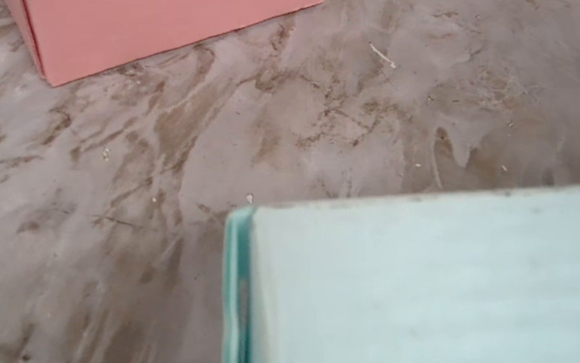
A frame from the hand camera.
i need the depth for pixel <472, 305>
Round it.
6 centimetres
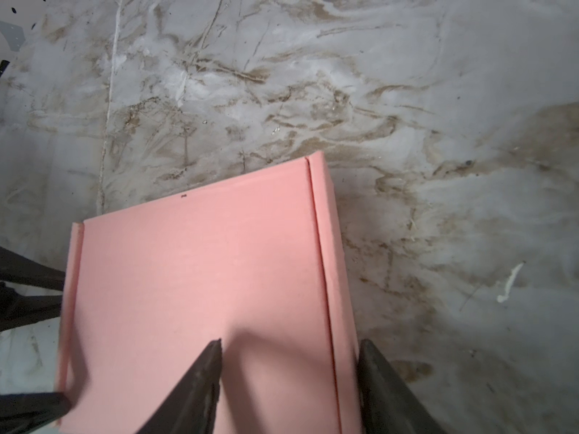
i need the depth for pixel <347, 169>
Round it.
14 centimetres
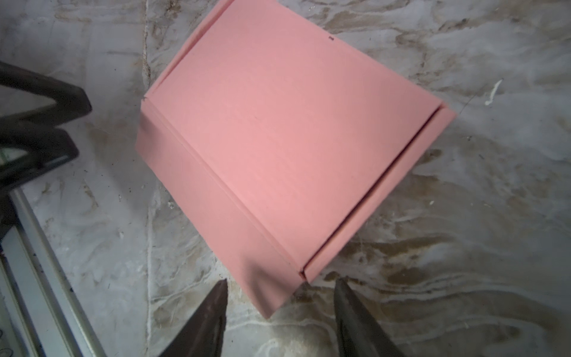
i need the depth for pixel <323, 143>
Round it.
10 centimetres
